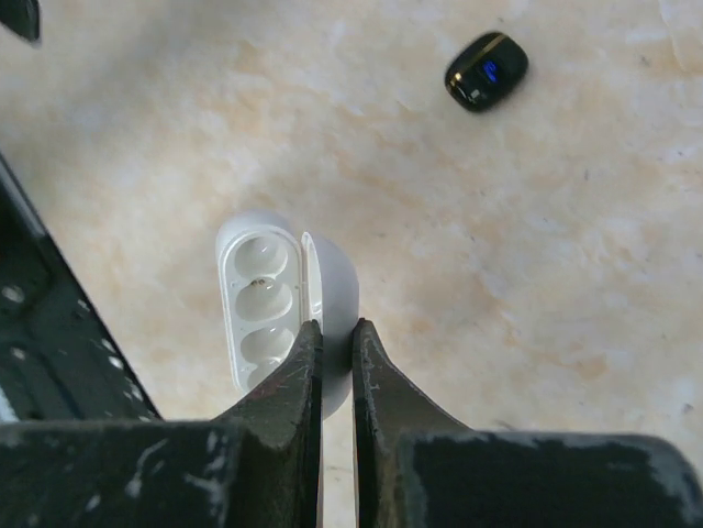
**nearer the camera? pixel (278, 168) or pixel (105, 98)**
pixel (278, 168)

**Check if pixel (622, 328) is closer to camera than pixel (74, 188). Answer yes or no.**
yes

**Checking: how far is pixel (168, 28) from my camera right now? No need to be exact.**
43 cm

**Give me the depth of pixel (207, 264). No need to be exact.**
39 cm

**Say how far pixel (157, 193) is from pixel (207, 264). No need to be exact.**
8 cm

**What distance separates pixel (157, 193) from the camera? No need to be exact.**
41 cm

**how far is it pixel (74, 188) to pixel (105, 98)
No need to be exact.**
9 cm

